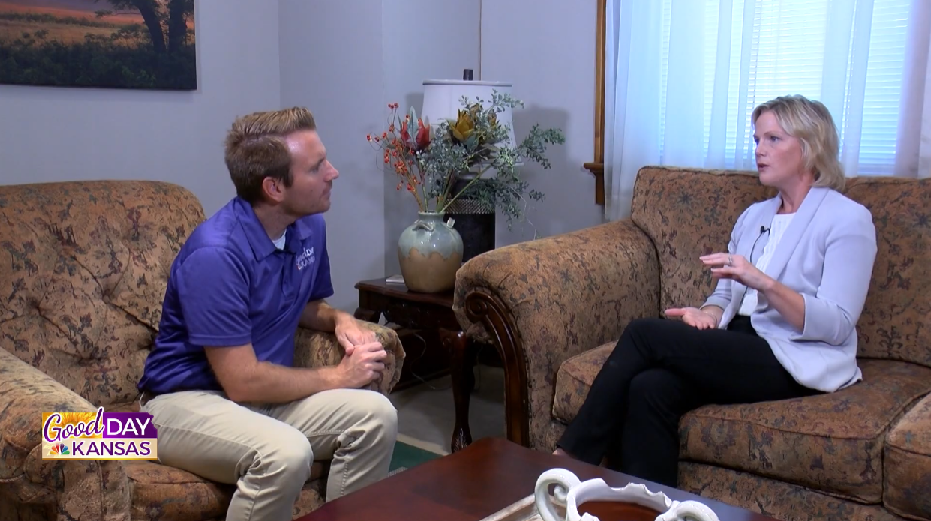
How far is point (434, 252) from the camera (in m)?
2.688
